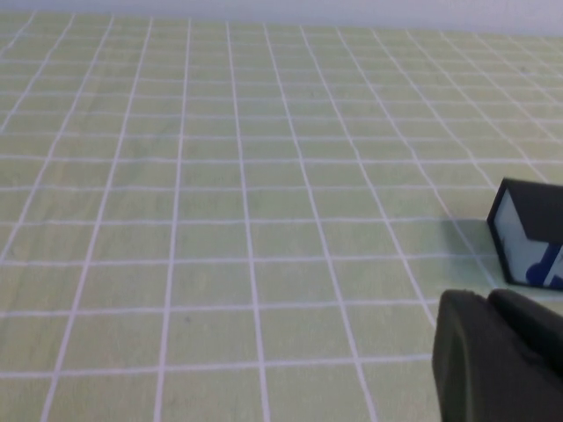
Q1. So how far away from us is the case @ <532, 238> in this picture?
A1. About 30.5 cm.

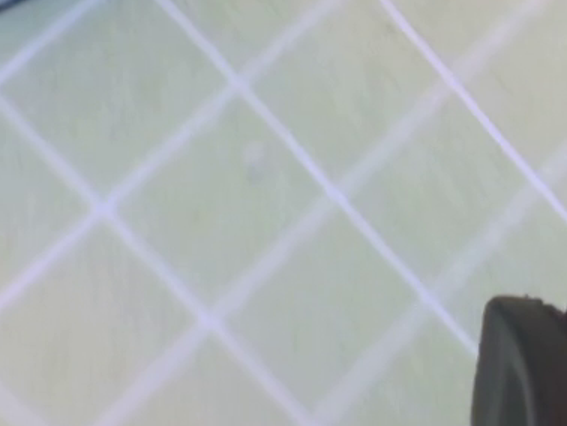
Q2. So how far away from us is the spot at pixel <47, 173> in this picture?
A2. About 21.9 cm.

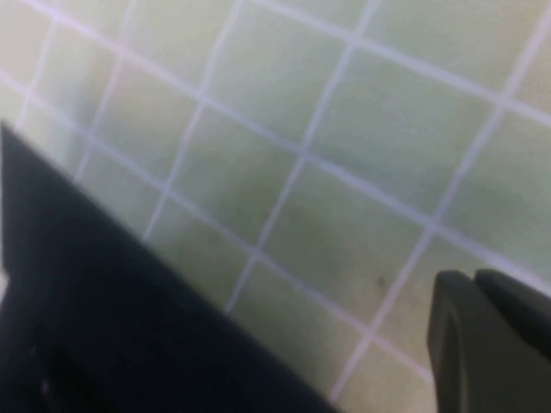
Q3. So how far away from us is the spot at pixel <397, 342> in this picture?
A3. About 18.0 cm.

